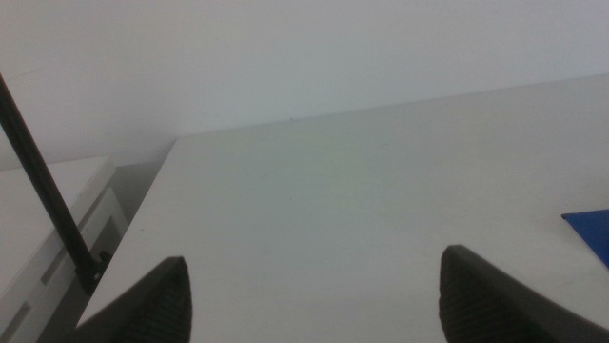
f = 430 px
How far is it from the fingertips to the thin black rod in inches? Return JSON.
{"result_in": 16.4}
